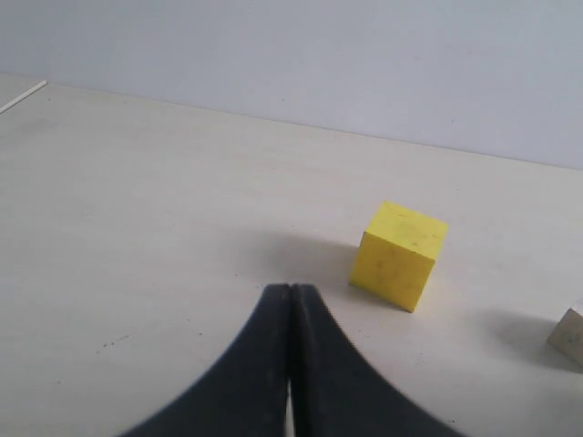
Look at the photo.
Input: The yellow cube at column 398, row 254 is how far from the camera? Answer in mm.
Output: 363 millimeters
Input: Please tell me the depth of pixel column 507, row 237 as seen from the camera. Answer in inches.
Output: 20.0 inches
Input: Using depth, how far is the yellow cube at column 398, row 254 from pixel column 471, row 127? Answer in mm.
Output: 387 millimeters
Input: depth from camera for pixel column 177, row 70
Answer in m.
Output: 0.643 meters
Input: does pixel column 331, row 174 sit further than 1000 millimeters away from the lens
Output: No
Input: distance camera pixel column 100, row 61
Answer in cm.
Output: 64.1 centimeters
